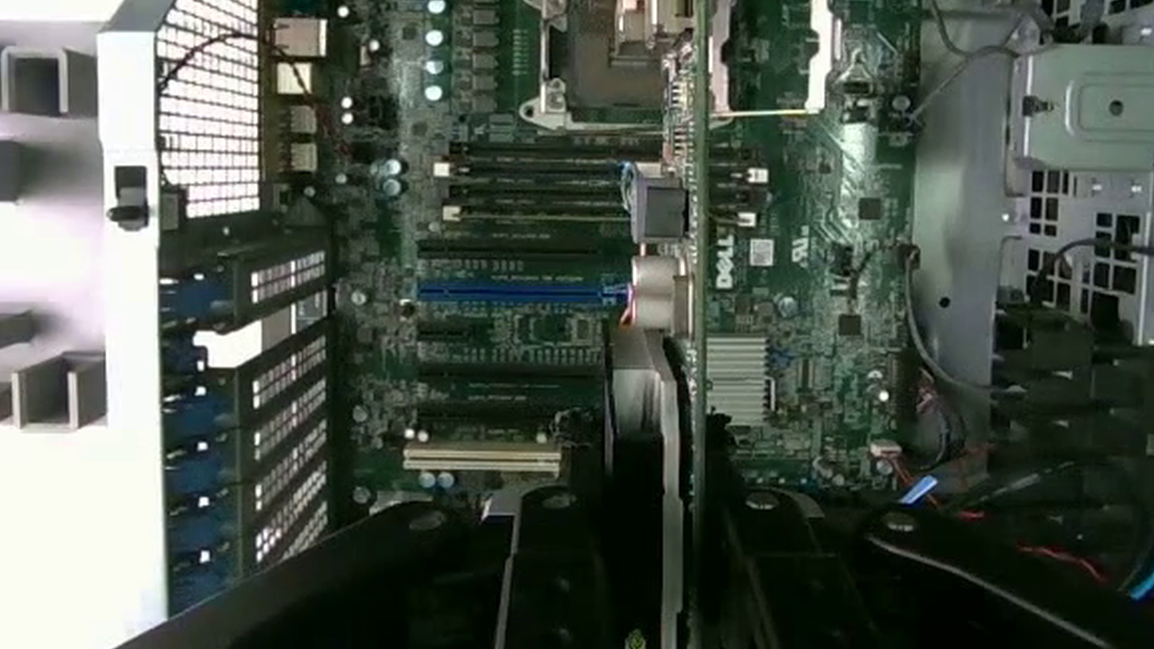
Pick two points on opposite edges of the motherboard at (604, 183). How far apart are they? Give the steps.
Actual size: about 30.3 cm
Edge pixels: (290, 183), (911, 183)
Apparent size = 911 - 290 = 621 px
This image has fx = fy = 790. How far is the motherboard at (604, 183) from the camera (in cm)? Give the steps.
Depth = focal length * actual size / apparent size = 790 * 30.3 / 621 = 38.5 cm
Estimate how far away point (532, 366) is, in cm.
39.1
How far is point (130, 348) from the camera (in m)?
0.238
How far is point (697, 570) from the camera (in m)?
0.117
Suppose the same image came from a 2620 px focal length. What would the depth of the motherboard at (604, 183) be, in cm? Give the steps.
Depth = focal length * actual size / apparent size = 2620 * 30.3 / 621 = 127.8 cm
